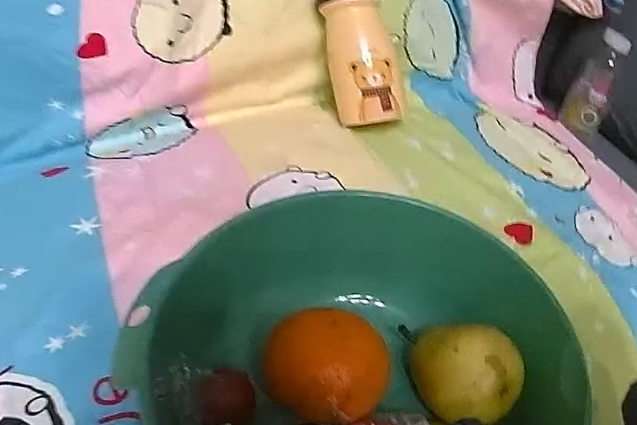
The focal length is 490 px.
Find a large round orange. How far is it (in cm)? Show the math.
Position in the image: (325, 361)
Edge pixels: (263, 365), (390, 365)
Size in pixels = 390 − 263 = 127 px
Real size ≈ 6.4 cm
Depth = focal length × real size ÷ size in pixels = 490 × 6.4 ÷ 127 = 24.7 cm
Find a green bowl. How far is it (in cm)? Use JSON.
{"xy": [395, 261], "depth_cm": 27.5}
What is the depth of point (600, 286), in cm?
32.4
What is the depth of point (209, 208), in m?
0.357
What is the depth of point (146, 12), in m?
0.375
